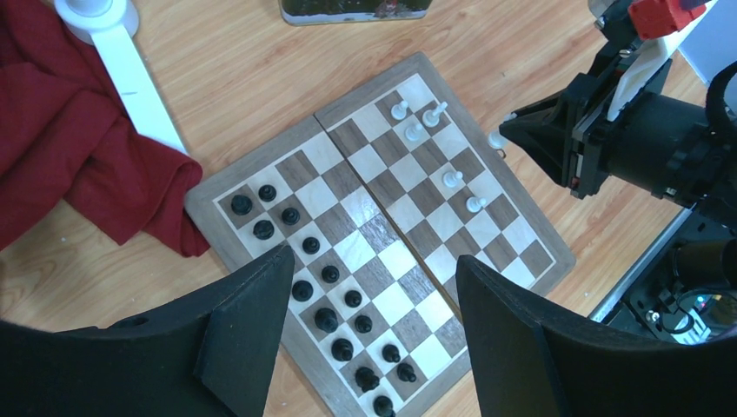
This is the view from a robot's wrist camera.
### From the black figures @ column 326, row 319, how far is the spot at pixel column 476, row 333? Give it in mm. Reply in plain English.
Straight line: 201 millimeters.

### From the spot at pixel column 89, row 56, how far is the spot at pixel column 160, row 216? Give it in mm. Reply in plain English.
Straight line: 164 millimeters.

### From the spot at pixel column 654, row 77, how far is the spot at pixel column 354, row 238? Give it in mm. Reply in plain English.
Straight line: 252 millimeters.

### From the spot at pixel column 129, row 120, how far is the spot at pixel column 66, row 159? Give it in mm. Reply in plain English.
Straight line: 60 millimeters.

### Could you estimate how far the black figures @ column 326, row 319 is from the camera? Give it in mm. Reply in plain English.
Approximately 299 millimeters.

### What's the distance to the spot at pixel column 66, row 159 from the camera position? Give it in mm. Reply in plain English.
I'd estimate 295 millimeters.

